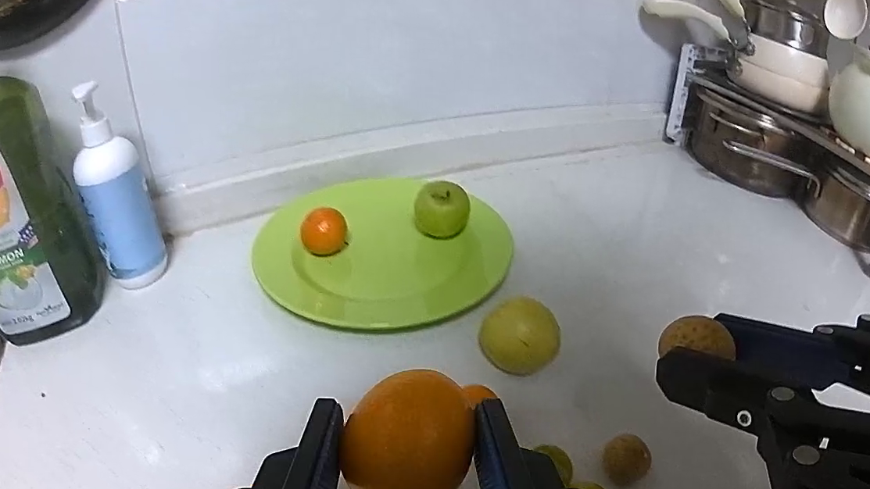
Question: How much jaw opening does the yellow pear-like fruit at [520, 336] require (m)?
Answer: 0.050 meters

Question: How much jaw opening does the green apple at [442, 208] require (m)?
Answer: 0.050 meters

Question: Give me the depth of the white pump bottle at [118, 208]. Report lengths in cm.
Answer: 33.8 centimeters

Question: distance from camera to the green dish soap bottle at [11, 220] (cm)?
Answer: 26.6 centimeters

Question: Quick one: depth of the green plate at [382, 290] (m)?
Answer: 0.376 meters

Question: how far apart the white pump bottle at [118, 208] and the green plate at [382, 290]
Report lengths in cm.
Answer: 23.0 centimeters

